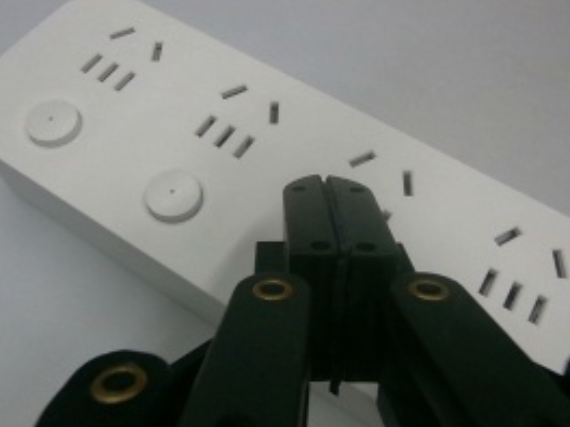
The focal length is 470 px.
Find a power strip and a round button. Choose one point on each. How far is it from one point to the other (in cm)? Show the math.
Power strip: at (137, 126), depth ≈ 13.0 cm
Round button: at (55, 117), depth ≈ 12.9 cm
Offset across the image ≈ 2.2 cm
Depth offset = 13.0 - 12.9 = 0.1 cm
Straight-line distance = sqrt(offset across the image^2 + depth offset^2) = sqrt(2.2^2 + 0.1^2) = 2.2 cm
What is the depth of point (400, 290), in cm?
7.6
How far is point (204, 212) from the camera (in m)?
0.12
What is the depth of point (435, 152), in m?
0.13
